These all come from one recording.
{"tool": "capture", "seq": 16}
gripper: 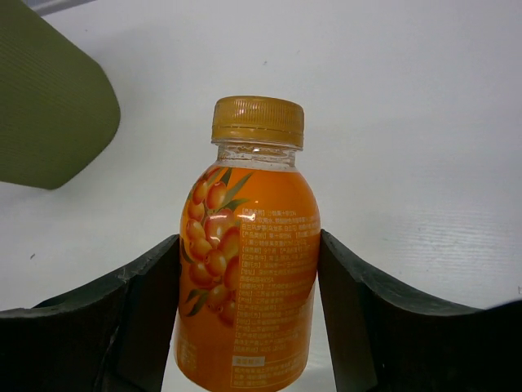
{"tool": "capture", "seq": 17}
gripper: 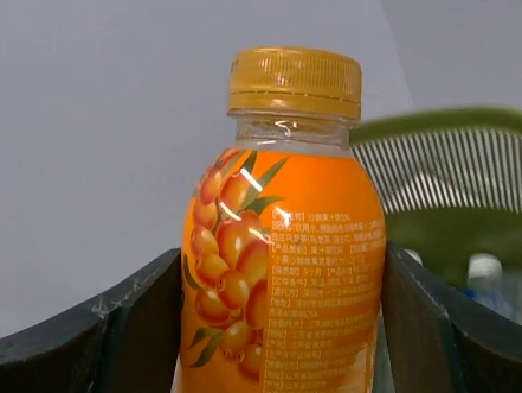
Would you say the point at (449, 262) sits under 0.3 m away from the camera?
No

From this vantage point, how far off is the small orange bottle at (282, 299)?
About 0.114 m

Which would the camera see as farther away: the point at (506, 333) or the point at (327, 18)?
The point at (327, 18)

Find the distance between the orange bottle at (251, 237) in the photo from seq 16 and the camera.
About 0.112 m

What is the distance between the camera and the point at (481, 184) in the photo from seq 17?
About 0.388 m

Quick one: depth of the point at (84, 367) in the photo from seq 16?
About 0.065 m

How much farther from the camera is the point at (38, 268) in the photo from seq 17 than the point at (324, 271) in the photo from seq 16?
0.432 m

